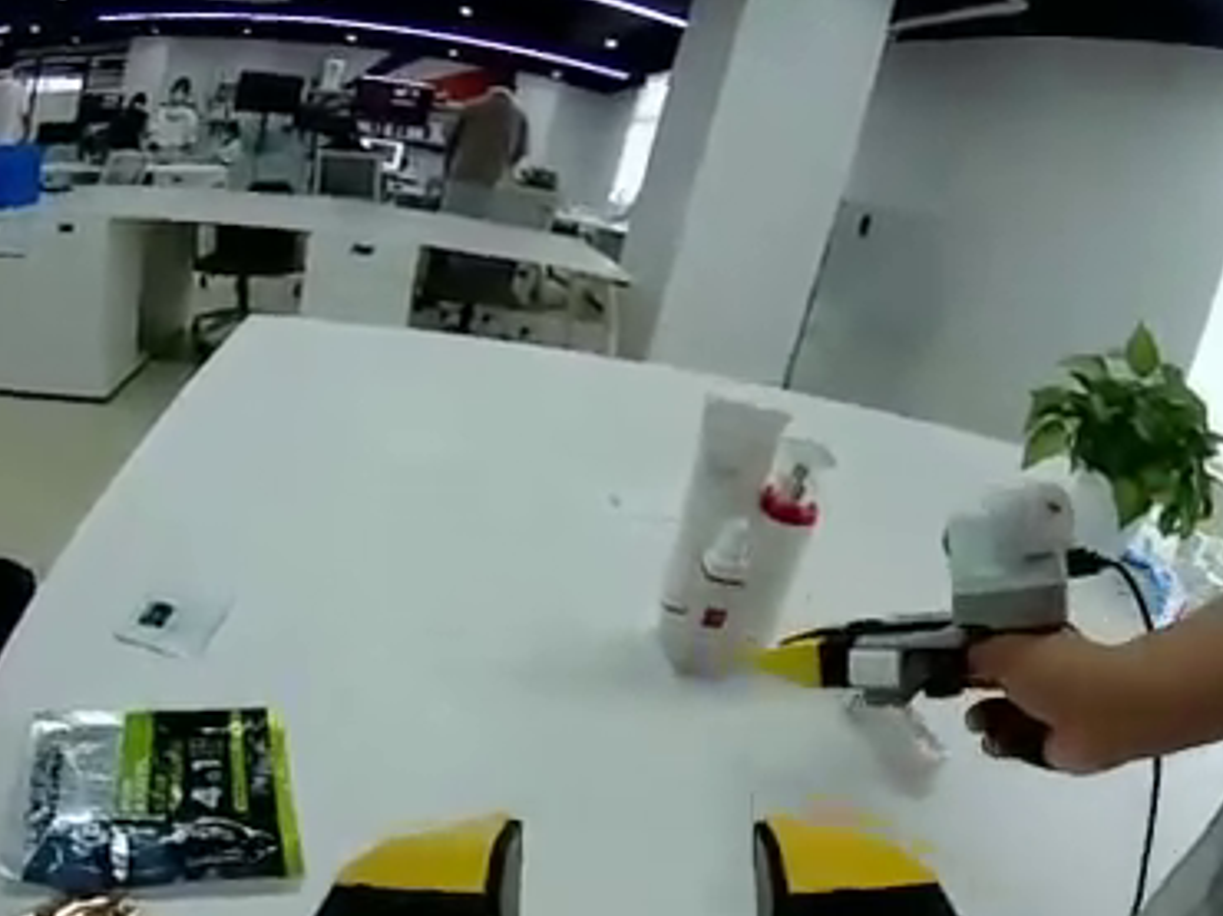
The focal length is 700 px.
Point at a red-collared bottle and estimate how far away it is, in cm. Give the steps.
Position in the image: (781, 530)
Edge pixels: (747, 646), (809, 440)
Size in the image = sqrt((809 - 747)^2 + (646 - 440)^2) = 215 px
True size: about 14.7 cm
Distance = focal length * true size / size in the image = 700 * 14.7 / 215 = 47.9 cm
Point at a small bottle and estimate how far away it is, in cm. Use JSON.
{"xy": [692, 626], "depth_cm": 46.4}
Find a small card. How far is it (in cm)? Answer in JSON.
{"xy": [170, 623], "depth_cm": 37.6}
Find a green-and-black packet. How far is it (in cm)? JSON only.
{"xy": [157, 798], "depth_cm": 26.2}
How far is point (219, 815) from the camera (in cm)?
27.0
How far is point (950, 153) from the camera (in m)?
2.889
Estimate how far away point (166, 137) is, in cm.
411.6
